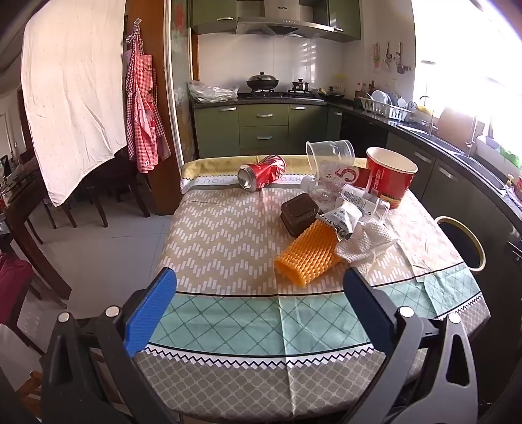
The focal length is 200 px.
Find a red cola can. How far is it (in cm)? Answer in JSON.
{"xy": [253, 175], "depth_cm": 40.6}
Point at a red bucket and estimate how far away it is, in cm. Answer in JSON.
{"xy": [394, 171], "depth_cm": 32.3}
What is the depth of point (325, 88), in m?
1.92
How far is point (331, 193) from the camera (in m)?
0.34
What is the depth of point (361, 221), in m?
0.27
